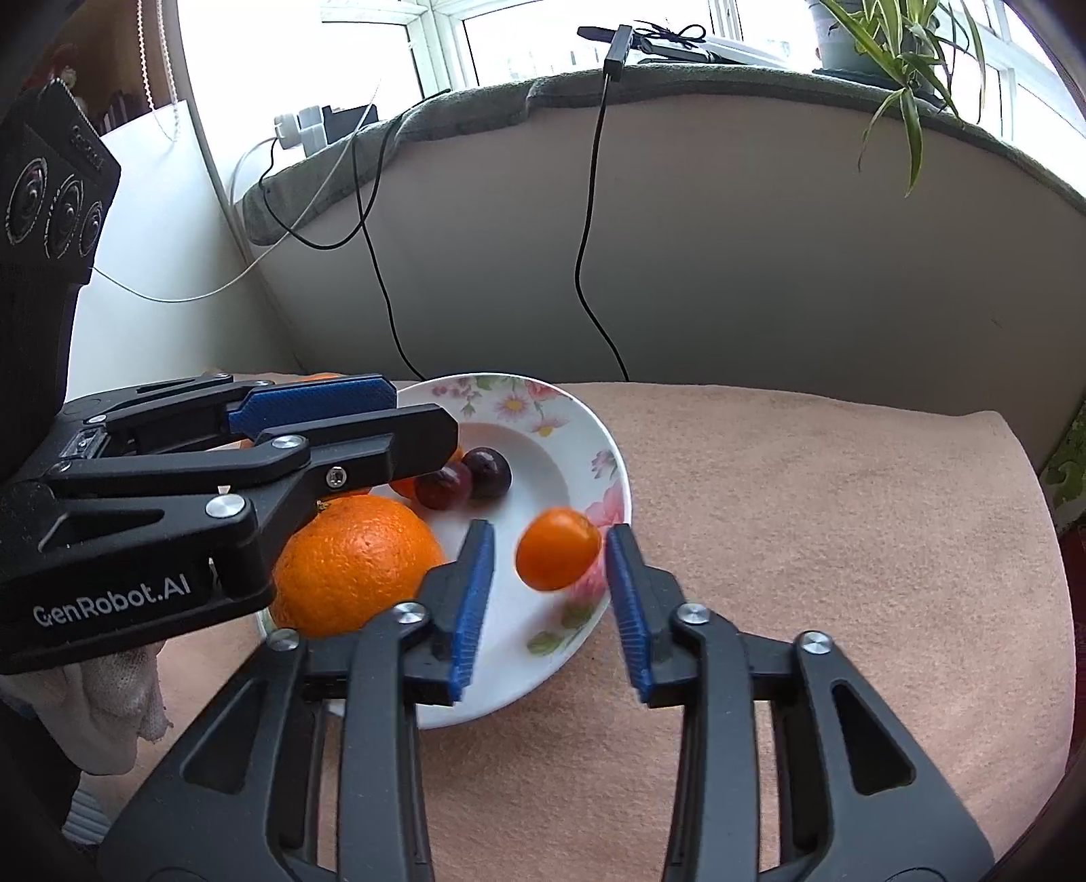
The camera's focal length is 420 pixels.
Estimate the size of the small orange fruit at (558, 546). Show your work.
Actual span ~ 2.7 cm
Opposite edges: (523, 582), (587, 518)
Span in the image = sqrt((587 - 523)**2 + (582 - 518)**2) = 91 px
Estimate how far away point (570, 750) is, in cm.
11.3
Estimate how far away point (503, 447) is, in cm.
20.6
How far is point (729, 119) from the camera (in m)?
0.220
